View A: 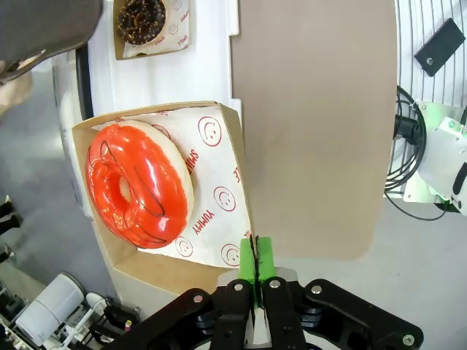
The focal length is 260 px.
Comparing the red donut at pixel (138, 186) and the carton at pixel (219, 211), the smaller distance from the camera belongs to the red donut.
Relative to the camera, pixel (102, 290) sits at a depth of 2.285 meters.
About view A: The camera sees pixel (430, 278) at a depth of 1.123 meters.
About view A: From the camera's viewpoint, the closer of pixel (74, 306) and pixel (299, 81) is pixel (299, 81).
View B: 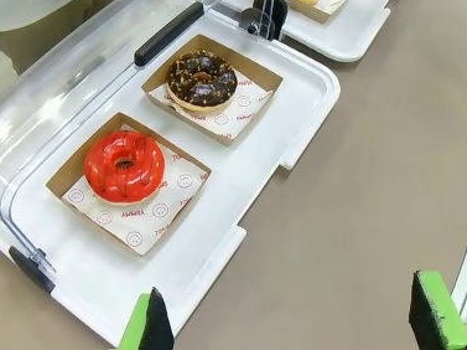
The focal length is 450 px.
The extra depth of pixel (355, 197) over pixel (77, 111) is 0.184 meters.
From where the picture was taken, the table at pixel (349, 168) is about 0.572 meters away.
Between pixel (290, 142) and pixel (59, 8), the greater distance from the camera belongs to pixel (59, 8).
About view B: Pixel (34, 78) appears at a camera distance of 0.398 meters.
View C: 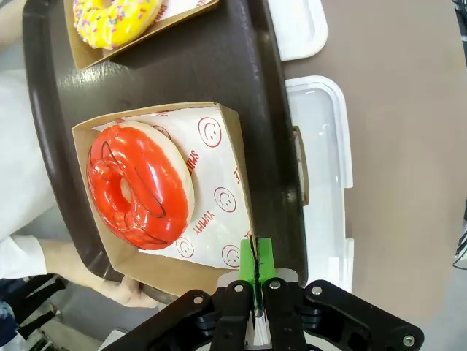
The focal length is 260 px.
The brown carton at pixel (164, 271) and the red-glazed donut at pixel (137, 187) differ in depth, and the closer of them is the red-glazed donut.
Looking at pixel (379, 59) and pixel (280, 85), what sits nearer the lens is pixel (280, 85).
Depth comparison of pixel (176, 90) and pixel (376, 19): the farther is pixel (376, 19).
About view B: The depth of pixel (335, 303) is 0.482 meters.
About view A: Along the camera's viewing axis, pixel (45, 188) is 1.942 meters out.
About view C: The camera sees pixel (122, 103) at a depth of 0.273 meters.
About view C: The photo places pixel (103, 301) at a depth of 2.339 meters.
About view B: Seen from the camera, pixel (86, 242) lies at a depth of 0.478 meters.
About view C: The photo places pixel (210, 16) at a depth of 0.206 meters.
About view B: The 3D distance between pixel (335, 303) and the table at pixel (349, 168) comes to 0.181 meters.
